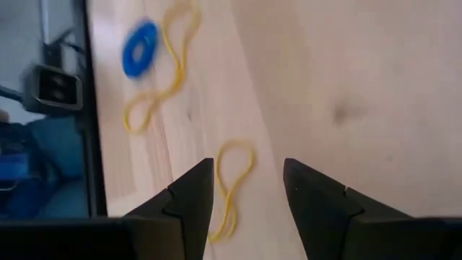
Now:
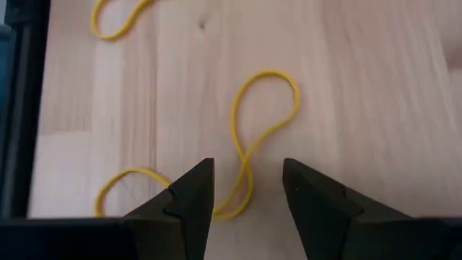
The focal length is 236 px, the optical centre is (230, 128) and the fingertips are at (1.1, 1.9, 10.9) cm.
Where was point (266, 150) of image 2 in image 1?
[240, 191]
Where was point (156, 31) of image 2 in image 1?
[163, 124]
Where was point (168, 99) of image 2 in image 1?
[178, 168]
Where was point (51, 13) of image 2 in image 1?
[99, 120]
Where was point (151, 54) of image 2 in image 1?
[162, 139]
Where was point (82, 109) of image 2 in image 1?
[129, 181]
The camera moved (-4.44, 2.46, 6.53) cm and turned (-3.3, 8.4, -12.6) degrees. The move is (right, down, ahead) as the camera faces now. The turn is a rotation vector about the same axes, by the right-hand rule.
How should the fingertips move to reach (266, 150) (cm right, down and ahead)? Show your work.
In image 1: (240, 191)
Lens distortion: small
Without the rotation = (240, 191) rotated by (3.3, -8.4, 12.6) degrees = (193, 174)
Shift in x = 193 - 266 = -73 px
Pixels from centre = 193 - 230 = -37 px
Depth = (focal length · move right - pixels from centre · move ahead) / shift = (236 · (-4.44) - (-37) · 6.53) / (-73) = (-1047.84 - (-241.61)) / (-73) = -806.23 / (-73) = 11.0 cm
Right of the camera = (x - centre x) · depth / focal length = (266 - 230) · 11.0 / 236 = 1.7 cm
Down from the camera = (y - centre y) · depth / focal length = (150 - 128) · 11.0 / 236 = 1.0 cm
From the fingertips = (right, down, depth) - fingertips = (1.7, 1.0, 11.0) - (1.1, 1.9, 10.9) = (0.6, -0.9, 0.1) cm
Between the fingers? yes
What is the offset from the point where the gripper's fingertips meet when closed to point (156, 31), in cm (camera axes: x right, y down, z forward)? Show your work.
In image 1: (163, 124)
Lens distortion: small
Without the rotation = (163, 124) rotated by (3.3, -8.4, 12.6) degrees = (128, 91)
Shift in y = 91 - 31 = 60 px
Pixels from centre = 91 - 128 = -37 px
Depth = (focal length · move down - pixels from centre · move ahead) / shift = (236 · 2.46 - (-37) · 6.53) / 60 = (580.56 - (-241.61)) / 60 = 822.17 / 60 = 13.7 cm
Right of the camera = (x - centre x) · depth / focal length = (156 - 230) · 13.7 / 236 = -4.3 cm
Down from the camera = (y - centre y) · depth / focal length = (31 - 128) · 13.7 / 236 = -5.6 cm
From the fingertips = (right, down, depth) - fingertips = (-4.3, -5.6, 13.7) - (1.1, 1.9, 10.9) = (-5.4, -7.5, 2.8) cm
Between the fingers? no
